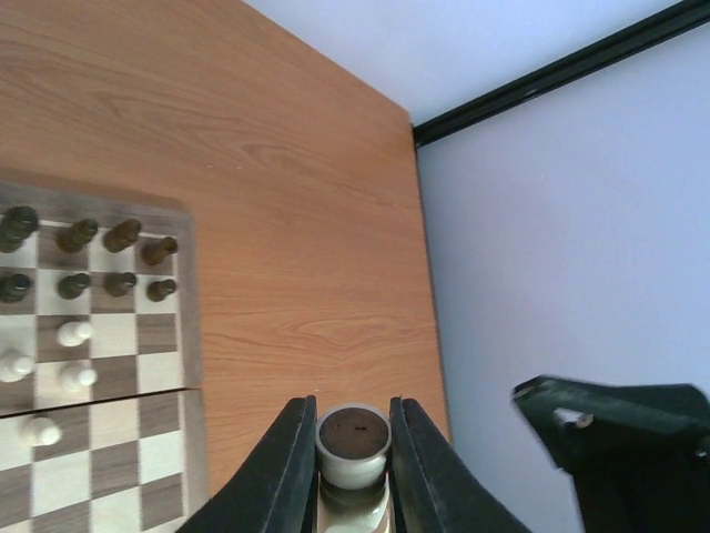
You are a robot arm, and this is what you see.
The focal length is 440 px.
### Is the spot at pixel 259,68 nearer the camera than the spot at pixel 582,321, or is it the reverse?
spot at pixel 259,68

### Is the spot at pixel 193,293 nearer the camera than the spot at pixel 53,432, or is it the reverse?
spot at pixel 53,432

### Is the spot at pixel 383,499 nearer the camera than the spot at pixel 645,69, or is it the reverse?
spot at pixel 383,499

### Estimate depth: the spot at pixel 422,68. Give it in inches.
25.7

